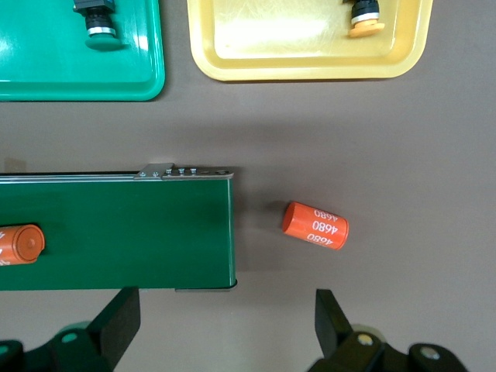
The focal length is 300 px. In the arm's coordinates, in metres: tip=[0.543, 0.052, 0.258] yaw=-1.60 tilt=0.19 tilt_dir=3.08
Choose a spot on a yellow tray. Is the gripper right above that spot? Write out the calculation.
Yellow tray: pixel (243, 39)
Going straight down, the gripper lands at: (241, 173)
Gap right in the picture: about 0.007 m
Gap up in the picture: about 0.168 m
Picture right, in the arm's axes = (cos(yaw), sin(yaw)) = (cos(-1.60), sin(-1.60)) = (-0.029, -1.000)
Picture up, in the arm's axes = (-sin(yaw), cos(yaw)) = (1.000, -0.029)
Move = gap right * picture right + gap up * picture up = 0.007 * (-0.029, -1.000) + 0.168 * (1.000, -0.029) = (0.168, -0.012) m
Target = tip + move = (0.543, 0.052) + (0.168, -0.012) = (0.711, 0.040) m
Length of the move = sqrt(0.168^2 + (-0.012)^2) = 0.168 m
Lined up (within 0.02 m)? 0.168 >= 0.02, so no
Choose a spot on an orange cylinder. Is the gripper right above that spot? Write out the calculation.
Orange cylinder: pixel (305, 222)
Going straight down, the gripper lands at: (241, 173)
Gap right in the picture: about 0.085 m
Gap up in the picture: about -0.059 m
Picture right, in the arm's axes = (cos(yaw), sin(yaw)) = (cos(-1.60), sin(-1.60)) = (-0.029, -1.000)
Picture up, in the arm's axes = (-sin(yaw), cos(yaw)) = (1.000, -0.029)
Move = gap right * picture right + gap up * picture up = 0.085 * (-0.029, -1.000) + (-0.059) * (1.000, -0.029) = (-0.061, -0.083) m
Target = tip + move = (0.543, 0.052) + (-0.061, -0.083) = (0.482, -0.031) m
Length of the move = sqrt((-0.061)^2 + (-0.083)^2) = 0.103 m
Lined up (within 0.02 m)? 0.103 >= 0.02, so no
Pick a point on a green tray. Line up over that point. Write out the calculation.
Green tray: pixel (119, 230)
Going straight down, the gripper lands at: (241, 173)
Gap right in the picture: about -0.149 m
Gap up in the picture: about -0.052 m
Picture right, in the arm's axes = (cos(yaw), sin(yaw)) = (cos(-1.60), sin(-1.60)) = (-0.029, -1.000)
Picture up, in the arm's axes = (-sin(yaw), cos(yaw)) = (1.000, -0.029)
Move = gap right * picture right + gap up * picture up = -0.149 * (-0.029, -1.000) + (-0.052) * (1.000, -0.029) = (-0.048, 0.151) m
Target = tip + move = (0.543, 0.052) + (-0.048, 0.151) = (0.495, 0.203) m
Length of the move = sqrt((-0.048)^2 + 0.151^2) = 0.158 m
Lined up before moving (within 0.02 m)? 0.158 >= 0.02, so no
